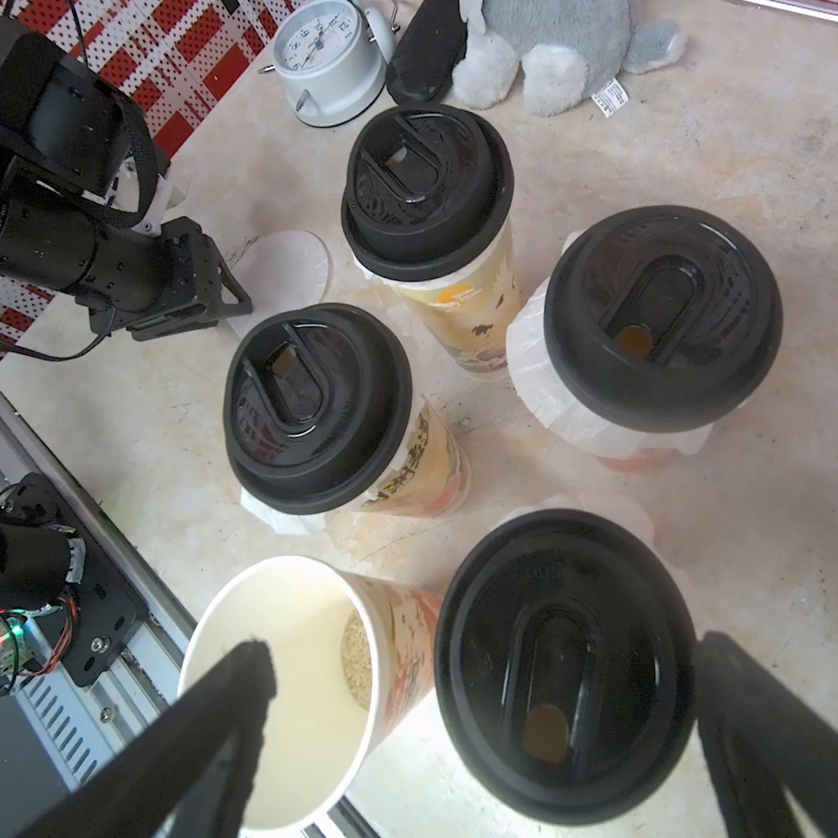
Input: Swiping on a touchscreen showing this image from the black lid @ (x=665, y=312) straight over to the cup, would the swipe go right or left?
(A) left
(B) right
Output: (A) left
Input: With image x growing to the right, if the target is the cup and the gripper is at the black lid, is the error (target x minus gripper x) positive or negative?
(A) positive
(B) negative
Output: (B) negative
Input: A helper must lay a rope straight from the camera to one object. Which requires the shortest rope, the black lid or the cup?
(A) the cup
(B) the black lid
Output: (B) the black lid
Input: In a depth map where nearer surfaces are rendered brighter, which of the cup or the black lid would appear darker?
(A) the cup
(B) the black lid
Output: (A) the cup
